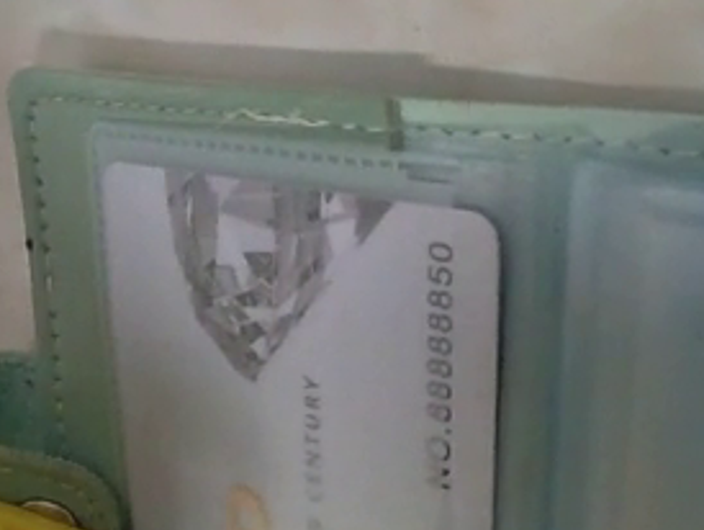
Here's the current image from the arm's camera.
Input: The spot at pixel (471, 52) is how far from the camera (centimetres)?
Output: I'd say 9.6 centimetres.
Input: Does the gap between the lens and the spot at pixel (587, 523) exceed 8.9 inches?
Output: no
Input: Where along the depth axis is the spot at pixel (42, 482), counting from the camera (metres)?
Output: Approximately 0.137 metres.
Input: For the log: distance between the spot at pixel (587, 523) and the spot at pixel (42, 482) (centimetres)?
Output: About 7.7 centimetres, straight-line.
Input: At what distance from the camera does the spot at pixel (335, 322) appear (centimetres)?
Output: 10.4 centimetres.
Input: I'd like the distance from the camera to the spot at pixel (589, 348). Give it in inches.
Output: Approximately 3.6 inches.
